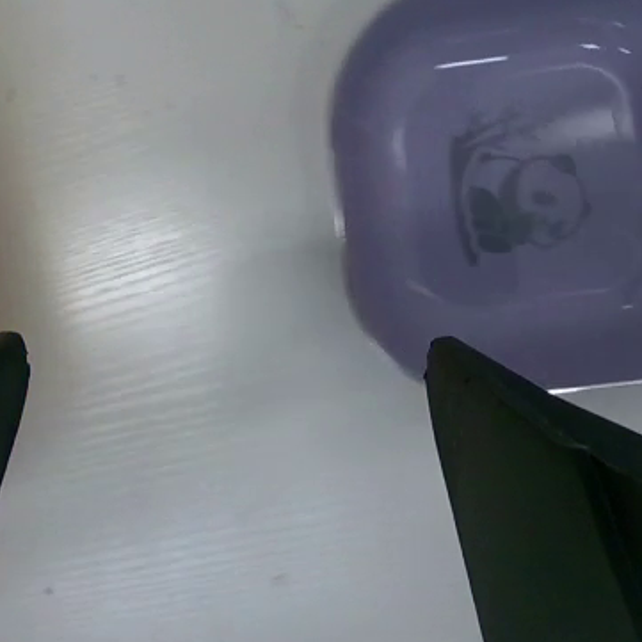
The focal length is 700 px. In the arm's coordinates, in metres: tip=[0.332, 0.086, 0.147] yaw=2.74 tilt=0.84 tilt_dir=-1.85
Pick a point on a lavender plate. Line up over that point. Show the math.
Lavender plate: at (557, 152)
Going straight down, the gripper lands at: (284, 298)
Error right in the image: about 0.103 m
Error up in the image: about 0.057 m
Image right, in the arm's axes = (cos(yaw), sin(yaw)) = (cos(2.74), sin(2.74)) = (-0.920, 0.391)
Image up, in the arm's axes = (-sin(yaw), cos(yaw)) = (-0.391, -0.920)
Move = error right * image right + error up * image up = 0.103 * (-0.920, 0.391) + 0.057 * (-0.391, -0.920) = (-0.117, -0.012) m
New position = tip + move = (0.332, 0.086) + (-0.117, -0.012) = (0.215, 0.074) m
Length of the move = sqrt((-0.117)^2 + (-0.012)^2) = 0.118 m
Lined up to begin with (within 0.02 m)? 0.118 >= 0.02, so no
